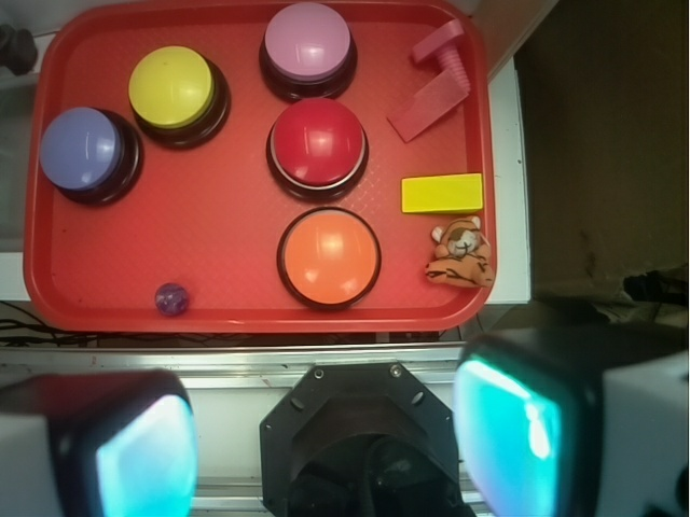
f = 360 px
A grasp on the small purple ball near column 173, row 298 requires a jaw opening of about 2.6 centimeters.
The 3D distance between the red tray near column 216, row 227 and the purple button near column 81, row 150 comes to 12.4 centimeters.
